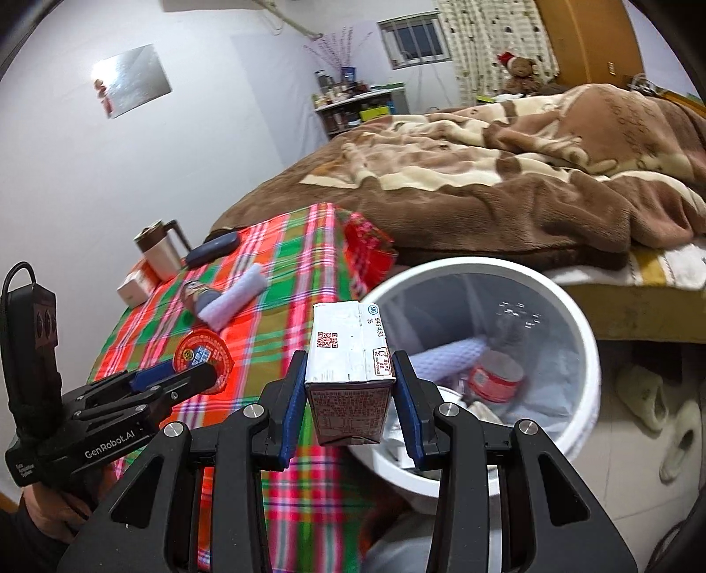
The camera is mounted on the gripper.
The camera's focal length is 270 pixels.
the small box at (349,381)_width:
3.5 centimetres.
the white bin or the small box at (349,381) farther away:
The white bin.
